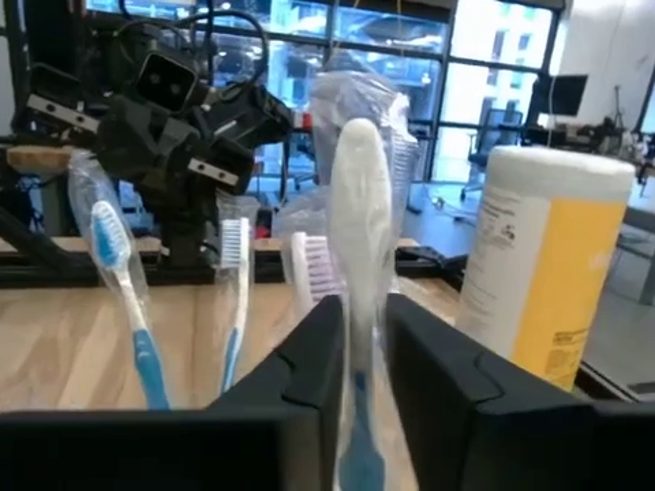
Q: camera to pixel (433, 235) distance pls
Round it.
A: About 3.6 m
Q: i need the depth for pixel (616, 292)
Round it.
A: About 2.9 m
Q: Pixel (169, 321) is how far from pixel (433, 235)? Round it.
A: About 3.3 m
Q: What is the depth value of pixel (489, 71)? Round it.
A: About 4.7 m
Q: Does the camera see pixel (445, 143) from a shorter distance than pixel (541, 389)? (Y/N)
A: N
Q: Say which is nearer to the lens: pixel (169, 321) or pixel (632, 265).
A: Pixel (169, 321)
